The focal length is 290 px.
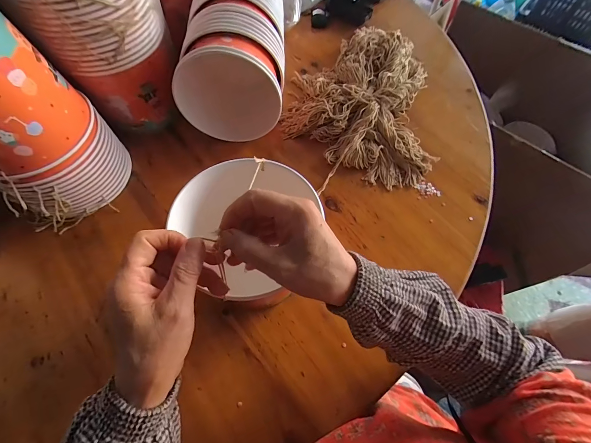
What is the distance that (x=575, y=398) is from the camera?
233 mm

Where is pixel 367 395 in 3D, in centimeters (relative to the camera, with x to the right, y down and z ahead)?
(8.8, 21.3, 35.4)

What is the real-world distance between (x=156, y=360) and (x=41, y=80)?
34.6 cm

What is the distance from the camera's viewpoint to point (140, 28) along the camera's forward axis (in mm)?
391

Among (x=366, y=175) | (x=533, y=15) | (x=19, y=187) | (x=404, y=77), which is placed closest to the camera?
(x=19, y=187)

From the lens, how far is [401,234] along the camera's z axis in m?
0.453

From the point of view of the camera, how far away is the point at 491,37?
2.910 feet

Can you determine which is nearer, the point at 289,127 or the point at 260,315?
the point at 260,315

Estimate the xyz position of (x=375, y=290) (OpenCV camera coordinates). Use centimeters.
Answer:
(6.3, 5.4, 22.7)

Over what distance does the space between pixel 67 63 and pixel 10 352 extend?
380mm

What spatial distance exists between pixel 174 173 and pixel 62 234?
0.186 meters

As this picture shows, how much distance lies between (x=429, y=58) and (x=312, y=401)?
26.07 inches

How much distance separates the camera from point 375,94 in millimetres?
522

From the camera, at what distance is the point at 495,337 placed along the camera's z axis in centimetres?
26.9

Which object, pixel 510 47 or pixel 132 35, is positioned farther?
pixel 510 47

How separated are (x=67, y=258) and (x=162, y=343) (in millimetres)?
332

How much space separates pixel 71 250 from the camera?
424 mm

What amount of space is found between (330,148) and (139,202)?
33.1 centimetres

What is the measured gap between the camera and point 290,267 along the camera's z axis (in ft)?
0.688

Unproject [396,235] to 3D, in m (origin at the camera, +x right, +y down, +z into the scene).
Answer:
(0.158, 0.022, 0.452)

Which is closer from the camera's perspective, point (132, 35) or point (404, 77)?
point (132, 35)

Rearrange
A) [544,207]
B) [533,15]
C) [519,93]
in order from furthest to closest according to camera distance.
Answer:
[533,15]
[519,93]
[544,207]

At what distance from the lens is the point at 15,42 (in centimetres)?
29.9
